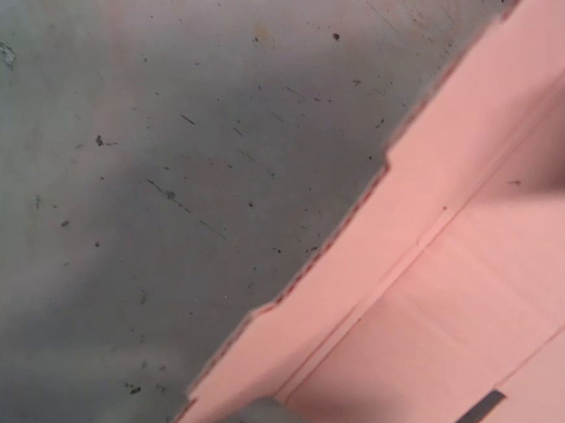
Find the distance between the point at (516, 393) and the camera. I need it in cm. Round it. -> 11 centimeters
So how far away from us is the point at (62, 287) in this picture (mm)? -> 131 millimeters
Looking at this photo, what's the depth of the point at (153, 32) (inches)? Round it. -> 6 inches
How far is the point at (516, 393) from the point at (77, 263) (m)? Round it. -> 0.13 meters
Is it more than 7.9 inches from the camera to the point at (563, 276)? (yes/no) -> no
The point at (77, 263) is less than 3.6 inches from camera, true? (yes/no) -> no
